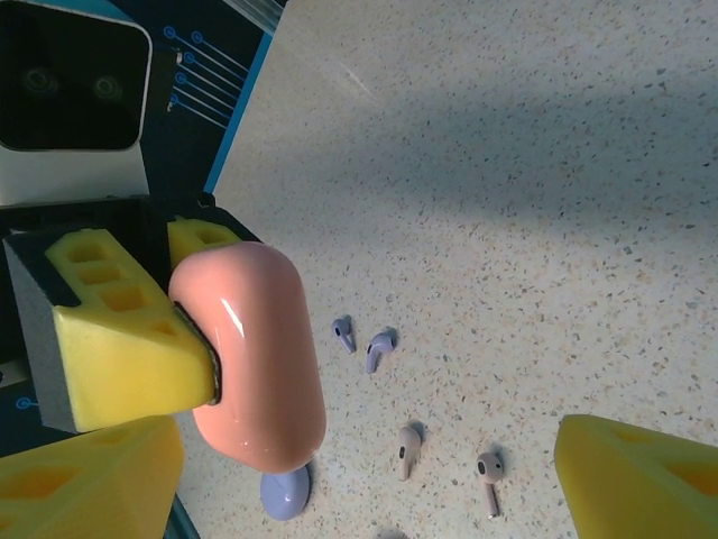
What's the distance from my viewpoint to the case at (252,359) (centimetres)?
9.9 centimetres
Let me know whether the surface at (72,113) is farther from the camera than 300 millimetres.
no
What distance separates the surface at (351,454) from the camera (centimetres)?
32.2 centimetres
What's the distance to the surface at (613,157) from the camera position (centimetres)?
24.8 centimetres
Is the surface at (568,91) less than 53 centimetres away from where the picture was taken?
yes
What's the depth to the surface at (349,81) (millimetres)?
491 millimetres
